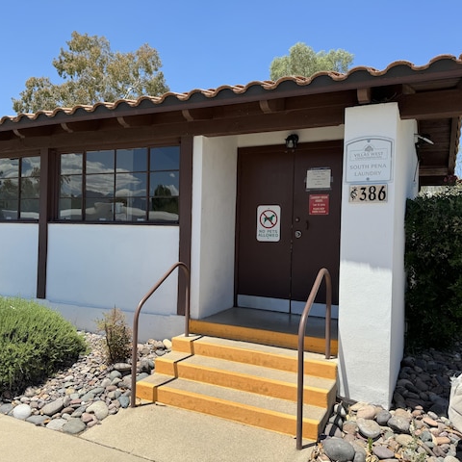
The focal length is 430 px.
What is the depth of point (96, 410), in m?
4.004
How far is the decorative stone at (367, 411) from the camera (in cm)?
380.1
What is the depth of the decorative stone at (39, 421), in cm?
390.2
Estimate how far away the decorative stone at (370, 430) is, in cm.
356.1
